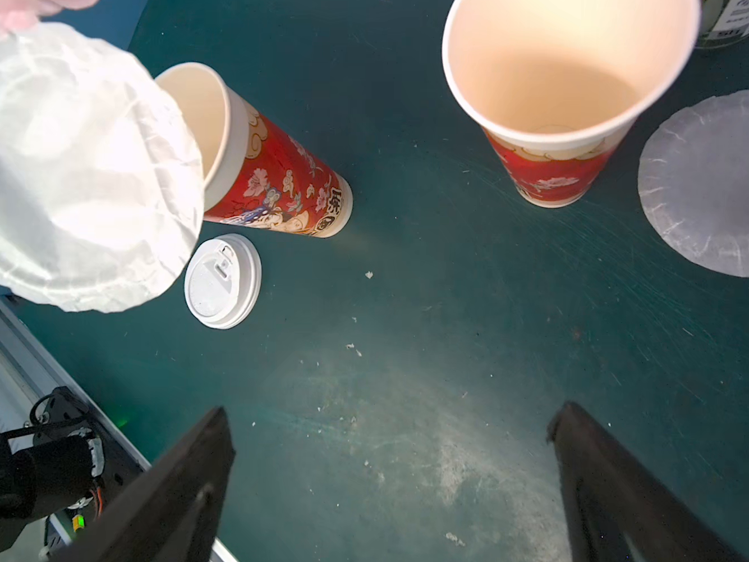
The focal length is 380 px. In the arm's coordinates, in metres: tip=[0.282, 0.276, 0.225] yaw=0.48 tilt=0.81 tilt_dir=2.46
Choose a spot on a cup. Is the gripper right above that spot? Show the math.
Cup: at (572, 19)
Going straight down, the gripper lands at: (492, 373)
Offset right in the picture ≈ 0.065 m
Offset up in the picture ≈ 0.157 m
Picture right, in the arm's axes = (cos(yaw), sin(yaw)) = (cos(0.48), sin(0.48)) = (0.887, 0.462)
Picture up, in the arm's axes = (-sin(yaw), cos(yaw)) = (-0.462, 0.887)
Move = offset right × picture right + offset up × picture up = 0.065 × (0.887, 0.462) + 0.157 × (-0.462, 0.887) = (-0.015, 0.169) m
Target = tip + move = (0.282, 0.276) + (-0.015, 0.169) = (0.267, 0.445) m
Distance to move = √((-0.015)² + 0.169²) = 0.170 m
Lined up (within 0.02 m)? 0.170 ≥ 0.02, so no
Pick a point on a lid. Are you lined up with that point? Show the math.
Lid: at (224, 265)
Going straight down, the gripper lands at: (492, 373)
Offset right in the picture ≈ -0.254 m
Offset up in the picture ≈ 0.088 m
Picture right, in the arm's axes = (cos(yaw), sin(yaw)) = (cos(0.48), sin(0.48)) = (0.887, 0.462)
Picture up, in the arm's axes = (-sin(yaw), cos(yaw)) = (-0.462, 0.887)
Move = offset right × picture right + offset up × picture up = -0.254 × (0.887, 0.462) + 0.088 × (-0.462, 0.887) = (-0.266, -0.039) m
Target = tip + move = (0.282, 0.276) + (-0.266, -0.039) = (0.016, 0.237) m
Distance to move = √((-0.266)² + (-0.039)²) = 0.269 m
Lined up (within 0.02 m)? 0.269 ≥ 0.02, so no
